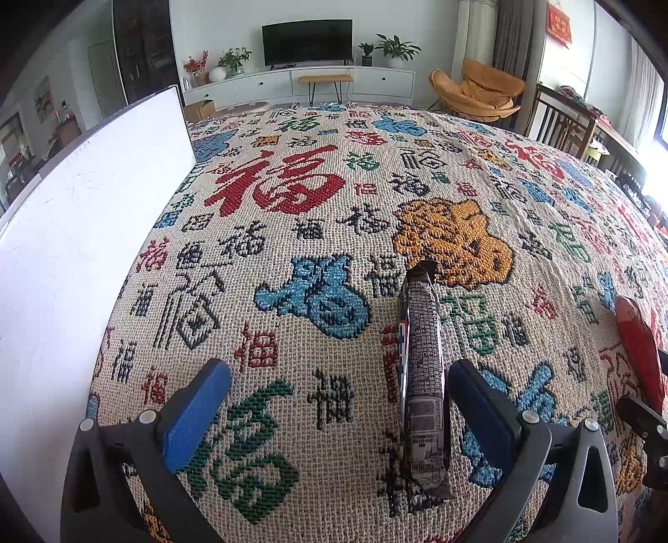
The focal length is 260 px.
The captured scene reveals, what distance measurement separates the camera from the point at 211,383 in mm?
84

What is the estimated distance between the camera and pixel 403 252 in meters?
0.153

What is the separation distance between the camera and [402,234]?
0.162 metres

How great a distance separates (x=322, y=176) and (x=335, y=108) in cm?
24.2

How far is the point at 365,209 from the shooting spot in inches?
6.96

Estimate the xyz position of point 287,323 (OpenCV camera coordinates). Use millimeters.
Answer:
(-25, 18, 125)

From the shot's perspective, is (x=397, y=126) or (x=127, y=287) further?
(x=397, y=126)

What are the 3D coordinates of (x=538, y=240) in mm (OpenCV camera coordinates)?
(167, -39, 165)

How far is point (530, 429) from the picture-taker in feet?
0.166

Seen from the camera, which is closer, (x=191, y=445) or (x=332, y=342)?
(x=191, y=445)

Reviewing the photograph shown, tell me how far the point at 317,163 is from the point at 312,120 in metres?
0.146

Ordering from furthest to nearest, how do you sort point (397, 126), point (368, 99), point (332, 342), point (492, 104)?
1. point (368, 99)
2. point (492, 104)
3. point (397, 126)
4. point (332, 342)

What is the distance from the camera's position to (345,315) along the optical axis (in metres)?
0.127

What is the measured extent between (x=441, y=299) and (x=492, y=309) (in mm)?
32

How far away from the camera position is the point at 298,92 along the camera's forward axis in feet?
6.268

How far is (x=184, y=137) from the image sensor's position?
7.93 inches

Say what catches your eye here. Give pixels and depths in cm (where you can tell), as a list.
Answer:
- white board [84, 234]
- woven cloth [292, 209]: 17.8 cm
- dark snack bar [422, 376]: 9.0 cm

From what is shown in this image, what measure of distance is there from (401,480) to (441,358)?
0.054 m
